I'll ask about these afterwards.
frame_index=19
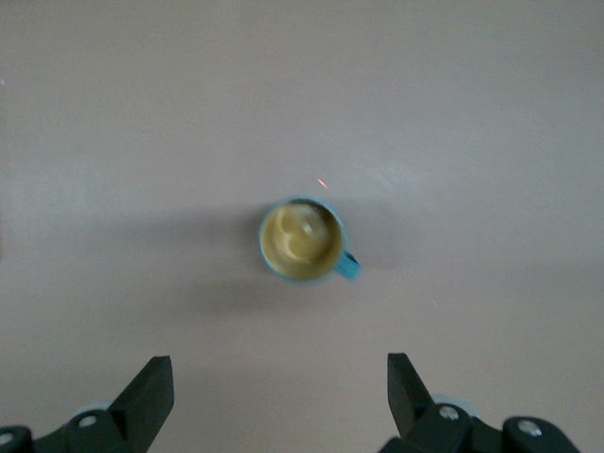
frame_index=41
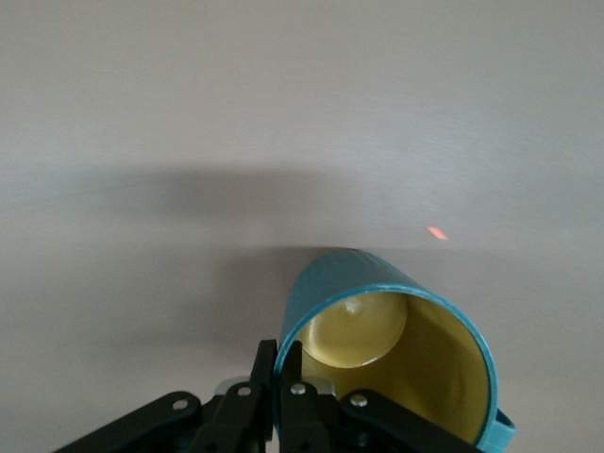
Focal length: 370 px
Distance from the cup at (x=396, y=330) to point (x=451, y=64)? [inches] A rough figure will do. 6 inches
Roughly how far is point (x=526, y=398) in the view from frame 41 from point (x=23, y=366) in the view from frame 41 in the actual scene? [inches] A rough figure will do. 13 inches
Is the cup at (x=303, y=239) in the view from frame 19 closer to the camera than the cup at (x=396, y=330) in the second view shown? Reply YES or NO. NO
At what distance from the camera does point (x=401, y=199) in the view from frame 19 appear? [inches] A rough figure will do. 17 inches
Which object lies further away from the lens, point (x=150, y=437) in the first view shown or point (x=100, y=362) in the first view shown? point (x=100, y=362) in the first view shown
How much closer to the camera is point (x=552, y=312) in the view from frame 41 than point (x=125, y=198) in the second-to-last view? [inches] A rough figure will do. 8 inches
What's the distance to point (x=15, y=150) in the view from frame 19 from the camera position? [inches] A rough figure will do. 17 inches
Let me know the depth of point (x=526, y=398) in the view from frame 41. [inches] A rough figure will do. 9 inches
